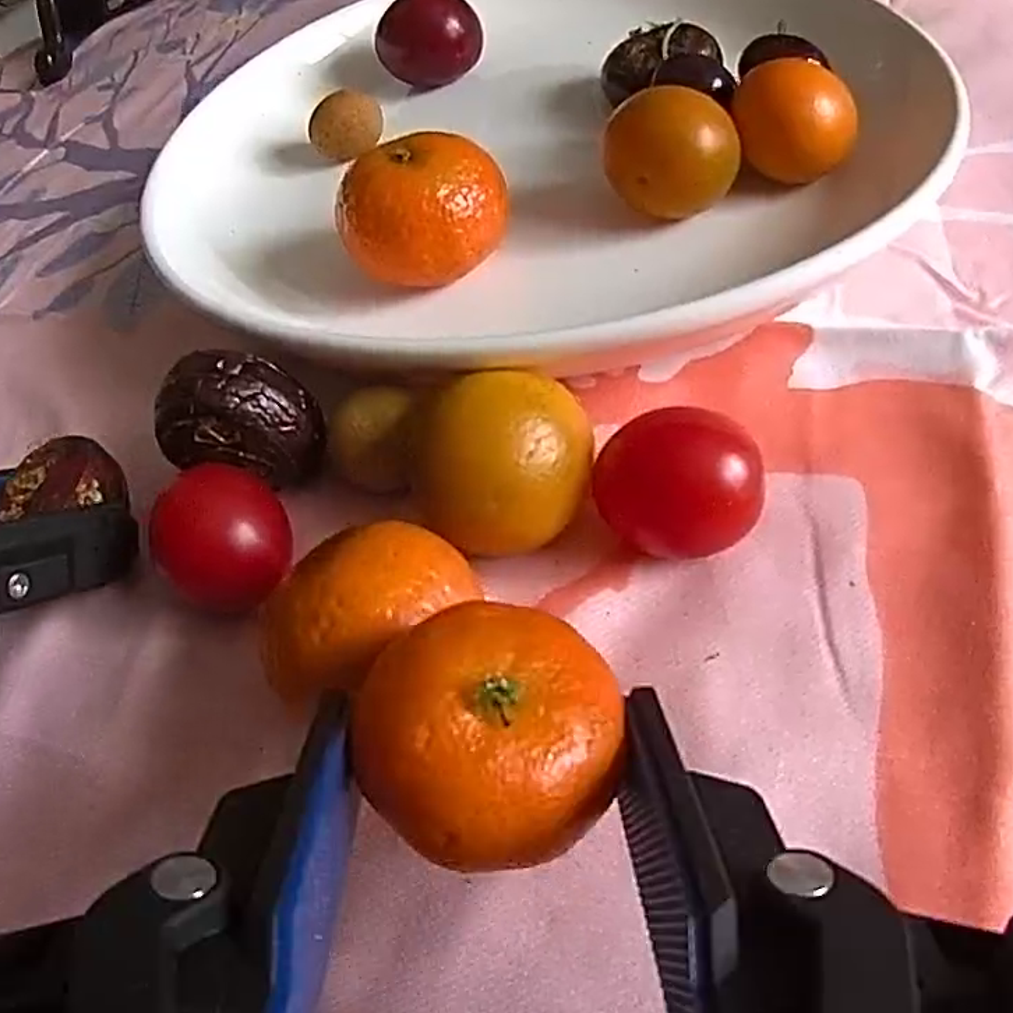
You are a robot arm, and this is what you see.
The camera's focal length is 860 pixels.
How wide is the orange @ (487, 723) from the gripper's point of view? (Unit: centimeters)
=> Roughly 3.5 cm
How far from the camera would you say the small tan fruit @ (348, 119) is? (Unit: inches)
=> Roughly 10.4 in
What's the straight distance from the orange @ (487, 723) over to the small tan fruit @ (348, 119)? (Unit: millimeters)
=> Roughly 227 mm
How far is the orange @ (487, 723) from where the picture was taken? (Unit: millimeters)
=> Roughly 104 mm
